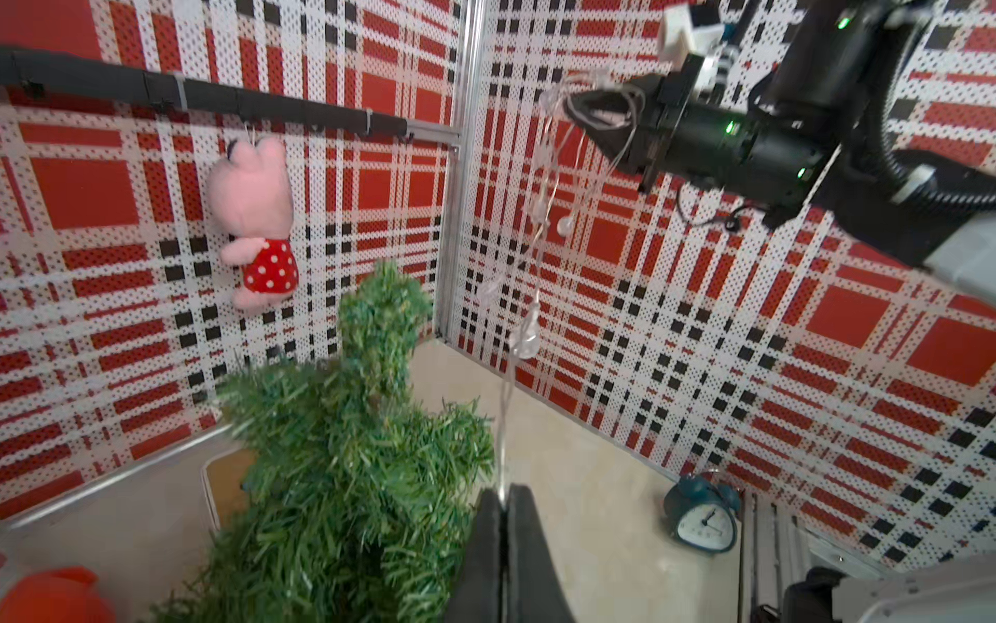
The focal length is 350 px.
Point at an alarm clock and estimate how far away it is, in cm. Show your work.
Pixel: (700, 504)
Endpoints: (690, 545), (713, 484)
Span in pixels = sqrt((713 - 690)**2 + (545 - 484)**2) = 65 px
True span ~ 9.0 cm
Distance from the camera = focal length * true span / span in pixels = 350 * 9.0 / 65 = 48.5 cm
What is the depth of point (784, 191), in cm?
26.3
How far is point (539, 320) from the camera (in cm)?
79.1
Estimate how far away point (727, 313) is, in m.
0.581
